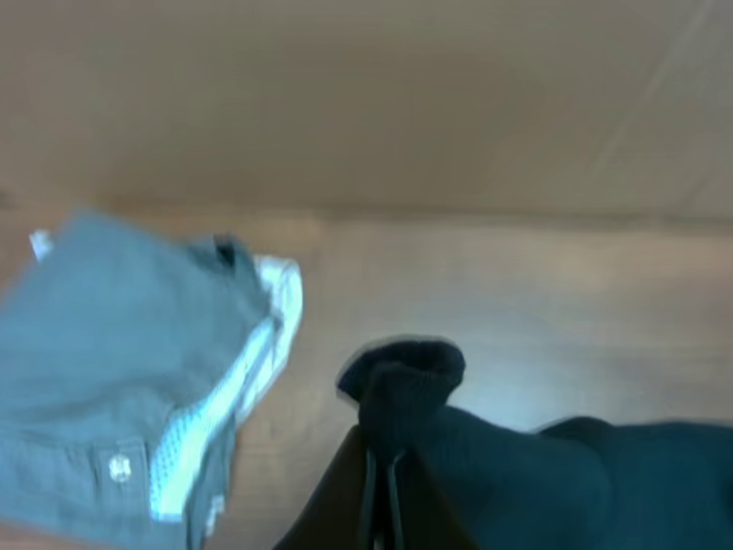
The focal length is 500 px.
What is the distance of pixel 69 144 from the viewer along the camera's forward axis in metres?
0.516

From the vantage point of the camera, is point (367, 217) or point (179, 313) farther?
point (367, 217)

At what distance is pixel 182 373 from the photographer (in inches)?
17.89

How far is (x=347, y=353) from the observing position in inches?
21.28

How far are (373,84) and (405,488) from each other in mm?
399

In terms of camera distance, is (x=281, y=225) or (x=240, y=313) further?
(x=281, y=225)

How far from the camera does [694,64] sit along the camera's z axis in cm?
38.4

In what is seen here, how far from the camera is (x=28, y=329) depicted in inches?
18.03

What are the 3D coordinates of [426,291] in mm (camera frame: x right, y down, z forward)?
(70, 18, 570)

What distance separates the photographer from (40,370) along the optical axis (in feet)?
1.451

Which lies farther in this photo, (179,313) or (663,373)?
(663,373)

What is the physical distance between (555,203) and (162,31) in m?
0.435

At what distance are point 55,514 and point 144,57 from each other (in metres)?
0.383

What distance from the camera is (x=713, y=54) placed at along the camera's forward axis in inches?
14.73

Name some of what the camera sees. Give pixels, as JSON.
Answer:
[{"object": "dark cloth", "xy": [582, 474]}]

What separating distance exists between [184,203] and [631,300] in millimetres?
545

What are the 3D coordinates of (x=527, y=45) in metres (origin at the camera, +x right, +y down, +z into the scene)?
(0.123, -0.176, 0.374)

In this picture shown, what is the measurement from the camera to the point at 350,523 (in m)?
0.060
